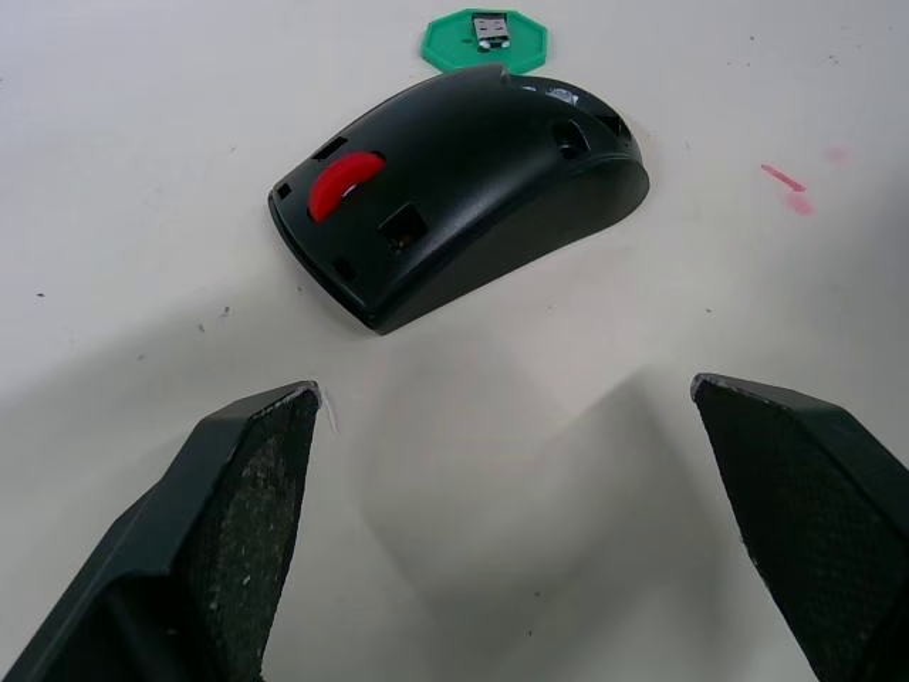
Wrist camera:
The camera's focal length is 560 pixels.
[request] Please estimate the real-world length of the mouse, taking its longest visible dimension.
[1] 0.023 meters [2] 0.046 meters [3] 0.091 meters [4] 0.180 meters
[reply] 3
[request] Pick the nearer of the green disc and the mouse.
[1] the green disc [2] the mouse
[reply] 2
